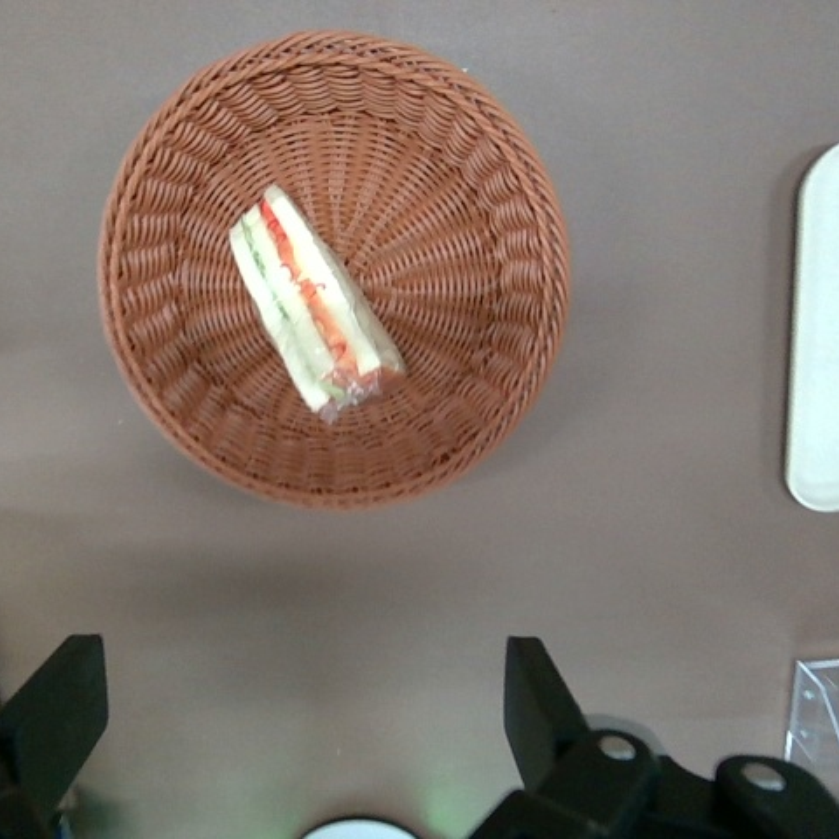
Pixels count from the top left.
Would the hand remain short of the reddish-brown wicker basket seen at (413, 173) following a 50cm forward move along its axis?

No

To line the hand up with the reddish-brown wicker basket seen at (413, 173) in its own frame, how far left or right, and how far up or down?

Right 4.7cm / up 16.9cm

